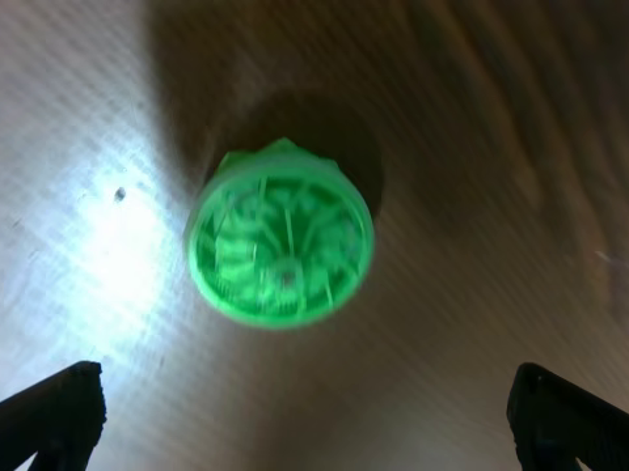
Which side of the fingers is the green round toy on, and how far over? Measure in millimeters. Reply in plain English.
It's 5 mm to the left.
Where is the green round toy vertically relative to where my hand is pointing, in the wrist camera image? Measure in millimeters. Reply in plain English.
Shift 23 mm up to line up.
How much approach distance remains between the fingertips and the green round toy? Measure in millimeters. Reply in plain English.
Something like 30 mm.
